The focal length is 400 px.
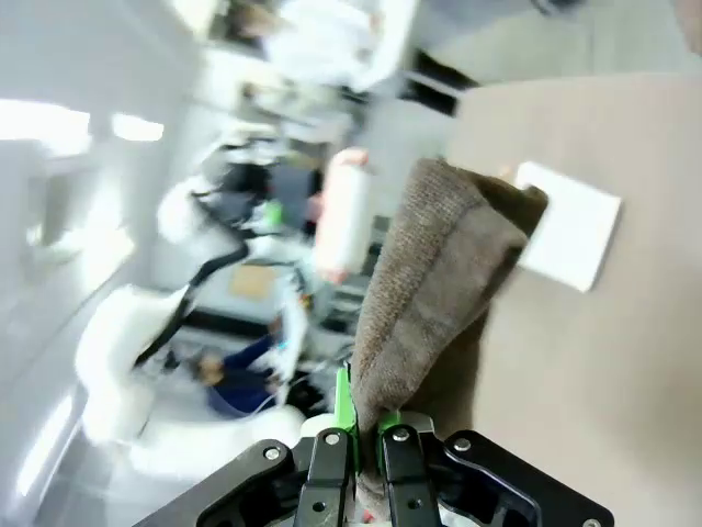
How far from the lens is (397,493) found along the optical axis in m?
0.08

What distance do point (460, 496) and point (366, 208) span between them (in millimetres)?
319

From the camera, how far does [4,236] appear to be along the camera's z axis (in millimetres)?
1641

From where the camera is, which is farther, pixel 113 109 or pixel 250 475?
pixel 113 109

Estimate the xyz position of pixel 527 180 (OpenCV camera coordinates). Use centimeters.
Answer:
(19.3, -9.9, 40.3)

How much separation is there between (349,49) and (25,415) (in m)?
3.09

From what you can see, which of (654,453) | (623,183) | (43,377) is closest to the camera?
(654,453)

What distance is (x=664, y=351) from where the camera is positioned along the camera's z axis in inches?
10.94

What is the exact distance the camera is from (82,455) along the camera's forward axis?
270.6 centimetres

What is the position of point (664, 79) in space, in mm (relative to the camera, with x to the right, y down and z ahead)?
(337, -206, 298)

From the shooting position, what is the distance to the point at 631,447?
28.2cm

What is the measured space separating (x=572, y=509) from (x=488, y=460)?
0.087 ft

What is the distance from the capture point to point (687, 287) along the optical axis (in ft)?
0.87

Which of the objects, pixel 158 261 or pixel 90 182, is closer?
pixel 90 182

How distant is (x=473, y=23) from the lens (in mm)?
2380

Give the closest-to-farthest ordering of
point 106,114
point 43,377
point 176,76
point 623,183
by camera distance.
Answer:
1. point 623,183
2. point 43,377
3. point 106,114
4. point 176,76

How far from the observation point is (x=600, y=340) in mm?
356

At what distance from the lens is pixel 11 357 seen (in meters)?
1.84

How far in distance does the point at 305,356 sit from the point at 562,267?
202.2 cm

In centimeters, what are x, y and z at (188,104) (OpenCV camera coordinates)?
(-204.7, -209.8, 448.7)

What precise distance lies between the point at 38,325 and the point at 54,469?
1.32 metres

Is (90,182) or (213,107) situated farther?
(213,107)

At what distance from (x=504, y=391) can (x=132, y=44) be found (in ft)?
11.20
